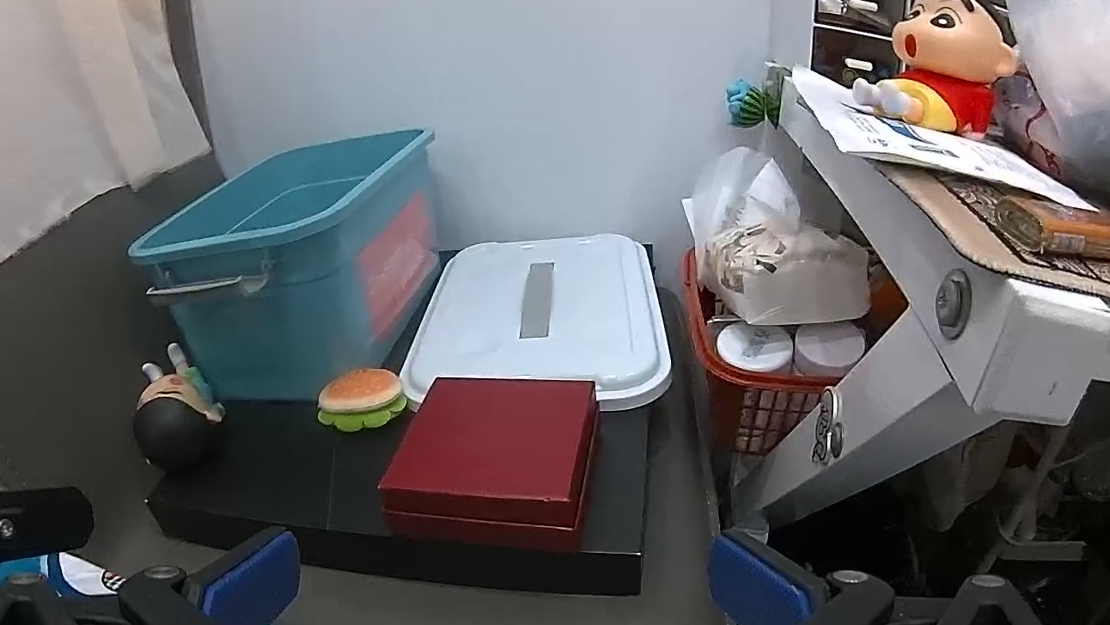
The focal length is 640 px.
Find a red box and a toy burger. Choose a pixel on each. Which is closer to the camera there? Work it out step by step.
Red box: at (496, 461), depth ~ 34.8 cm
Toy burger: at (361, 398), depth ~ 43.3 cm
Compare the depths: 34.8 < 43.3
Answer: red box
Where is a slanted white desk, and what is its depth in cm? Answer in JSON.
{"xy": [947, 284], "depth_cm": 16.0}
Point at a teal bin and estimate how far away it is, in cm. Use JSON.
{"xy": [294, 267], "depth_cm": 41.0}
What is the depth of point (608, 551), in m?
0.335
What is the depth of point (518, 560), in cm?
35.1
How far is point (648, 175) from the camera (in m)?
0.609
